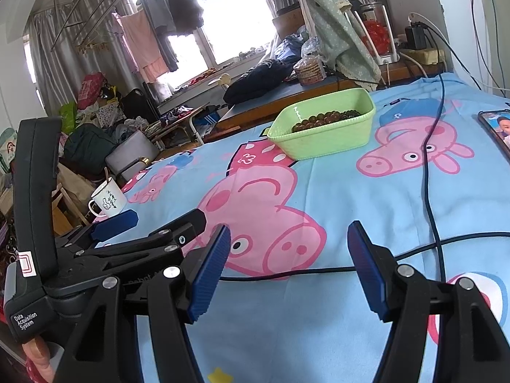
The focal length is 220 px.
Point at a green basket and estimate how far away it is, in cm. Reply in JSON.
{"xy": [347, 134], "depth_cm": 30.6}
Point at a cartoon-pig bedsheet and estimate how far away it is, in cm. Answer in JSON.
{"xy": [303, 335], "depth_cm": 14.1}
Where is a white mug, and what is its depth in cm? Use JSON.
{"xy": [108, 197], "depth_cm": 45.0}
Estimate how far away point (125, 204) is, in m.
0.498
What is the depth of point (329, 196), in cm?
26.2
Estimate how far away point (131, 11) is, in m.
1.359
